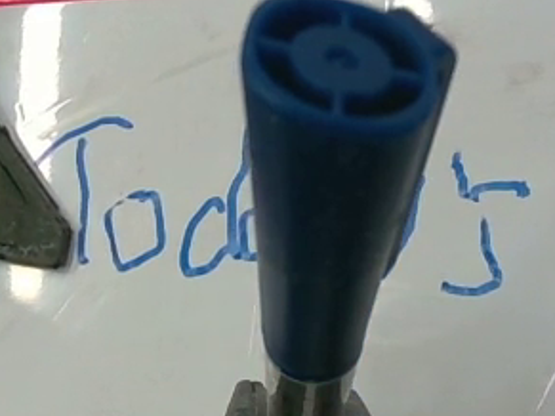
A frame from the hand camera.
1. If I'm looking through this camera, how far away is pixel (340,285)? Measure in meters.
0.064 meters
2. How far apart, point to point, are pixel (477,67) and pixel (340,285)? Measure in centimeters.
16.1 centimeters
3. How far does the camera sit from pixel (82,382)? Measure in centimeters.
20.9 centimeters
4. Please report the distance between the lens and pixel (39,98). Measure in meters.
0.233 meters
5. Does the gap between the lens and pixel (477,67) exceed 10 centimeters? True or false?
true
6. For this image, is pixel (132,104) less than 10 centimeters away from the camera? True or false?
false
